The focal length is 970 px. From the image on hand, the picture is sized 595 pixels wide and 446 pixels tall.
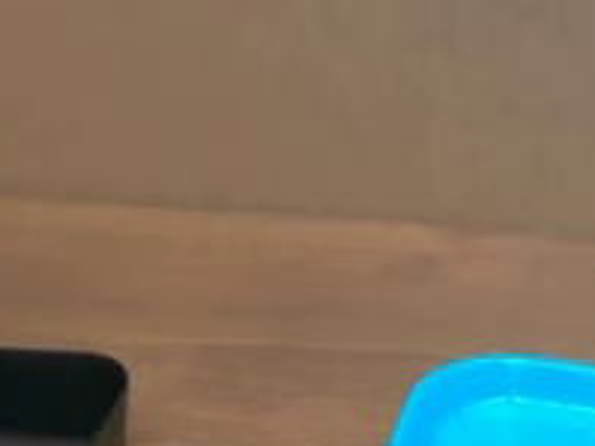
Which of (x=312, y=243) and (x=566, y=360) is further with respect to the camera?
(x=312, y=243)

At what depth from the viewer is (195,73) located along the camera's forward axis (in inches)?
24.95

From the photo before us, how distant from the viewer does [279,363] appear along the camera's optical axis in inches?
18.53

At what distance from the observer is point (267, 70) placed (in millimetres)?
623

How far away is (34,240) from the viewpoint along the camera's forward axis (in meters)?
0.61

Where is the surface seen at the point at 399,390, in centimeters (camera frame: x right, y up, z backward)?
(4.8, -7.8, -44.3)

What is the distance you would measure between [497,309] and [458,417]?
0.374ft

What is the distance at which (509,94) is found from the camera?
591 mm

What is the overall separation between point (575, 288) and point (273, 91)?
0.23m

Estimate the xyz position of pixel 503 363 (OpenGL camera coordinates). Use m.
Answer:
(0.094, -0.063, -0.429)

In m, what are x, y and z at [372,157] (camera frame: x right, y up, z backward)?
(0.049, 0.040, -0.626)

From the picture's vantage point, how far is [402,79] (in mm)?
603

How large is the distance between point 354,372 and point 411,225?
0.593 ft

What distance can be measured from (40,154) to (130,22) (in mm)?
114

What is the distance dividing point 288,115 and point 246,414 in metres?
0.25

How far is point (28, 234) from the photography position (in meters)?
0.62

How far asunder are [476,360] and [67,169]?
35.4cm

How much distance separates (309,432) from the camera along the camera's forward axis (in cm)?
41.5

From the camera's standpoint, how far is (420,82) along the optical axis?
60.1 centimetres
